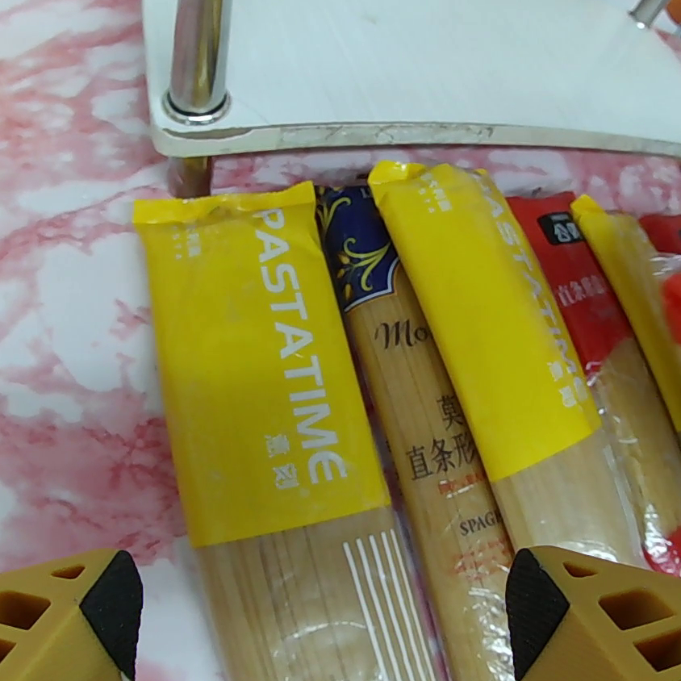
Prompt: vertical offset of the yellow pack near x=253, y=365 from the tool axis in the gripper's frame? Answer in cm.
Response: Down: 3.8 cm

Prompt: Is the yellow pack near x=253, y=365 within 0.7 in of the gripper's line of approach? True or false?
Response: False

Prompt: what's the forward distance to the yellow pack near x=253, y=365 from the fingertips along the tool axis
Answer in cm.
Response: 12.8 cm

